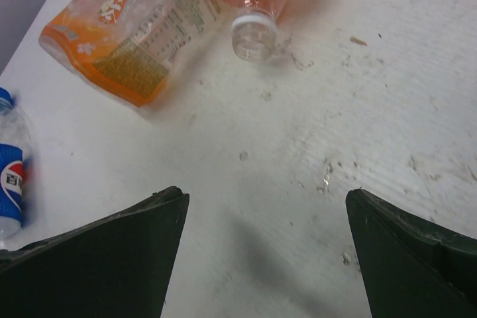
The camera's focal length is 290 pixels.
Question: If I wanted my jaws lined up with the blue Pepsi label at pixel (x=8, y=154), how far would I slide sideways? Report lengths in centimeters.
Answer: 25.2 cm to the left.

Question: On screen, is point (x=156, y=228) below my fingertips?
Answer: Yes.

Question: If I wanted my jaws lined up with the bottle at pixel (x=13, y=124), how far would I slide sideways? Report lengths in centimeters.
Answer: 28.5 cm to the left.

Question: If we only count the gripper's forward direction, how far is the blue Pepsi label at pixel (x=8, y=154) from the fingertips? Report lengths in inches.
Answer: 3.9 in.

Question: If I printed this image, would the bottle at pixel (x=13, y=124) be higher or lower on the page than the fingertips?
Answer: Higher.

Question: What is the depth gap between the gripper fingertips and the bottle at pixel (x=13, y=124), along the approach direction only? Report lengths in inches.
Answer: 6.0 in.

